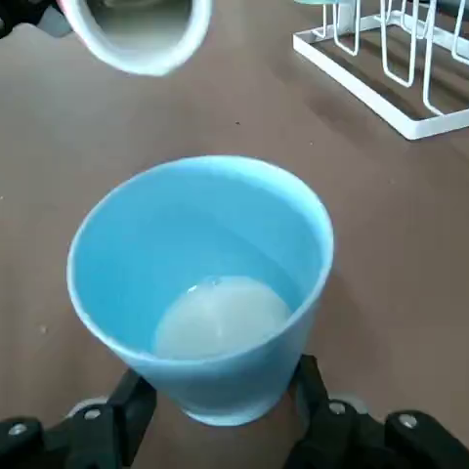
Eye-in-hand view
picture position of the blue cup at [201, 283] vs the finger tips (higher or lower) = higher
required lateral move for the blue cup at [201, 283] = left
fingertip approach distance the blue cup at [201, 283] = 18 millimeters
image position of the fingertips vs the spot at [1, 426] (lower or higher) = higher
